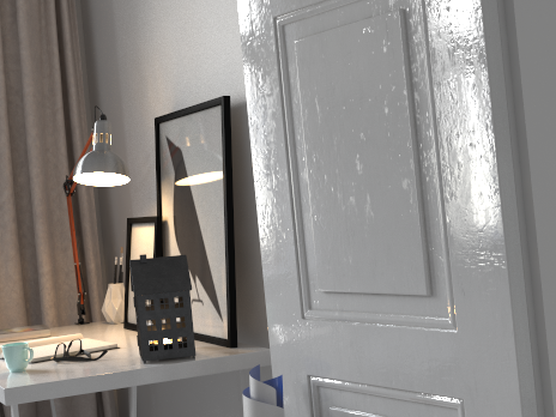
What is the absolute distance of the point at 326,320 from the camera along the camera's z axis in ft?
6.85

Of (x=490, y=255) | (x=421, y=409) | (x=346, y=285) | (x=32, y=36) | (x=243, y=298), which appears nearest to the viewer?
(x=490, y=255)

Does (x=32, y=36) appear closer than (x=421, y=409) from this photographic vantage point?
No

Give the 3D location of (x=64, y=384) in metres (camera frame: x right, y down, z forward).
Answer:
(-0.47, 0.38, 2.29)

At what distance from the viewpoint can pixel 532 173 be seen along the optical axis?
1725 millimetres

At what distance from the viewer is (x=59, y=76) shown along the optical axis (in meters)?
3.57

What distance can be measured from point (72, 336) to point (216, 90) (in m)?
0.78

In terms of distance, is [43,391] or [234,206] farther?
[234,206]

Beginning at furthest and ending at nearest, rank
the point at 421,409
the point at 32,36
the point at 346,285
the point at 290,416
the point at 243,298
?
the point at 32,36 > the point at 243,298 > the point at 290,416 > the point at 346,285 > the point at 421,409

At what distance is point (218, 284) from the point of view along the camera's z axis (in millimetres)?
2665

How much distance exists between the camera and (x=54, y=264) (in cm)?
353

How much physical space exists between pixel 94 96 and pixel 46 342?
1.17 m

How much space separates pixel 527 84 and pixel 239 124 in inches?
41.3

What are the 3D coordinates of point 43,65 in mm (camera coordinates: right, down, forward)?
(-804, -494, 3589)

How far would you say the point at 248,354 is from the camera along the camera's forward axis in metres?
2.49

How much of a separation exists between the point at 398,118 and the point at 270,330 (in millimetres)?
594

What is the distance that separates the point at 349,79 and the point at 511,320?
536 mm

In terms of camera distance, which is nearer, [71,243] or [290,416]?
[290,416]

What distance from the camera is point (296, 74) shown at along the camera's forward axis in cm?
211

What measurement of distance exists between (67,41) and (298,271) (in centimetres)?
177

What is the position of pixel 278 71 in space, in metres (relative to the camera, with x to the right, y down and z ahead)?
(0.00, -0.27, 2.14)

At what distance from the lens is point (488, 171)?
1719 mm

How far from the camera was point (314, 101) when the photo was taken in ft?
6.74
